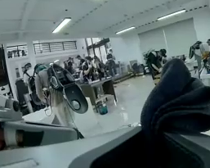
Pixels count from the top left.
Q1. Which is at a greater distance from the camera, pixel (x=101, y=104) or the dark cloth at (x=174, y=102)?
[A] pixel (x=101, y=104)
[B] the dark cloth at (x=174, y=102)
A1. [A]

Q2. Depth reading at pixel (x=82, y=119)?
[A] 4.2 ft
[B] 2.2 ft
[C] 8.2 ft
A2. [C]

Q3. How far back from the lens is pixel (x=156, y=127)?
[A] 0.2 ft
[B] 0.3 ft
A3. [B]

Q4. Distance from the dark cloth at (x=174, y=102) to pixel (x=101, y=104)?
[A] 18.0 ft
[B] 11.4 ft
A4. [B]

